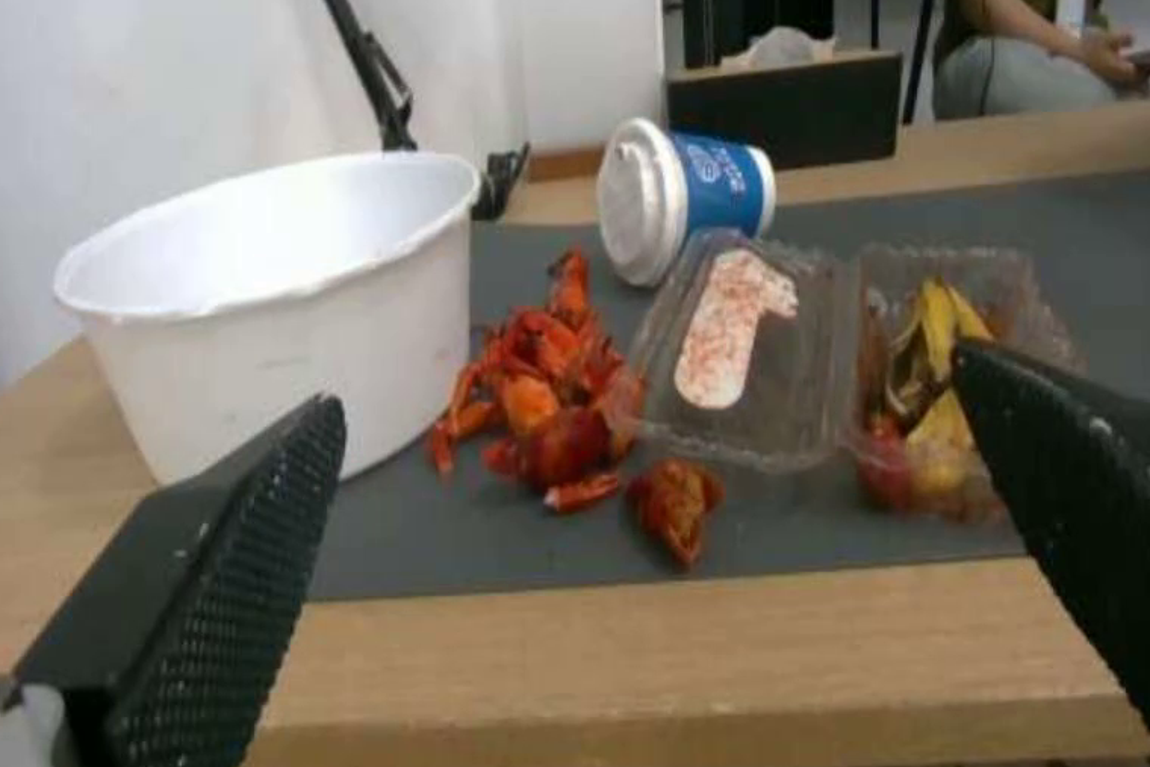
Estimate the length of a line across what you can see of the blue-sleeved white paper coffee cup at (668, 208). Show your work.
Physical span ≈ 12.3 cm
Endpoints: (597, 190), (761, 232)
Span in the image = √((761 - 597)² + (232 - 190)²) = 169 px
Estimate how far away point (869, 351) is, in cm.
37.8
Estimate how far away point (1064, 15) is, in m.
1.539
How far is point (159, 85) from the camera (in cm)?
85.2
